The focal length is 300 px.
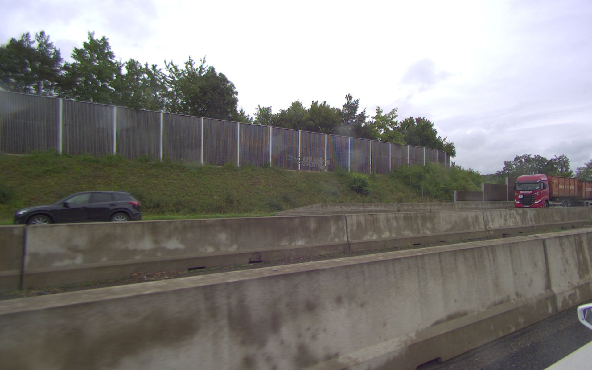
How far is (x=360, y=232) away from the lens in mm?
7660

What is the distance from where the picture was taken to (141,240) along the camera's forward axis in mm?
5182

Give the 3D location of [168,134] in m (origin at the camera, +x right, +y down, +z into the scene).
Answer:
(-13.12, -5.11, 30.76)

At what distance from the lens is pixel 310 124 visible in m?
40.0

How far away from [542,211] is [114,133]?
105 ft

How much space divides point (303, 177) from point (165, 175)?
48.5 ft

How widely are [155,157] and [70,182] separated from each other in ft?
23.5

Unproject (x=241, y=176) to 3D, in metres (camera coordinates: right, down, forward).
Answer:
(-5.93, -1.12, 31.51)

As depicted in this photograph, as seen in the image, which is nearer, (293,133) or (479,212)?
(479,212)

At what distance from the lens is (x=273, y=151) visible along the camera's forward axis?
1439 inches

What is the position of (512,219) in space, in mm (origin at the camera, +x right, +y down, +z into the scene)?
(8069, 1152, 11449)

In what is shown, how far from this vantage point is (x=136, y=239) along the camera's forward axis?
5168mm

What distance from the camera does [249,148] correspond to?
35.1 m

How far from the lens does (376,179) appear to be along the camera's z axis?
41.5m

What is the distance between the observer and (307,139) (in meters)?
39.0

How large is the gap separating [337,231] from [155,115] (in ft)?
93.4

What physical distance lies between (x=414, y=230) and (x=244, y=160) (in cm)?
2808

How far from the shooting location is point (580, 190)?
38.8m

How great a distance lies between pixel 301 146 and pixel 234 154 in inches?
346

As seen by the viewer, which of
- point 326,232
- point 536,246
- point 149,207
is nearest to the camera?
point 536,246

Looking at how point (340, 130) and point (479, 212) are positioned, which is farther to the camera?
point (340, 130)

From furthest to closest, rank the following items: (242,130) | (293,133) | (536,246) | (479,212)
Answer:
(293,133) > (242,130) > (479,212) > (536,246)

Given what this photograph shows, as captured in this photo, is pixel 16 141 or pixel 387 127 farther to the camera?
pixel 387 127
